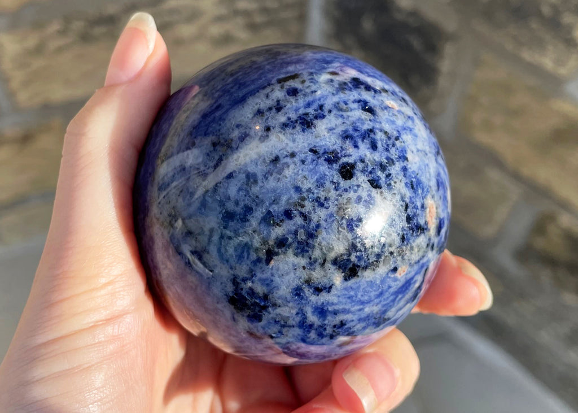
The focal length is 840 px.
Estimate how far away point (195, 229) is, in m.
0.199
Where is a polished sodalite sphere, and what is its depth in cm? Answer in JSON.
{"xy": [291, 204], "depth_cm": 19.2}
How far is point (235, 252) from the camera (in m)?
0.196
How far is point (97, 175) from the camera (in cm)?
22.4
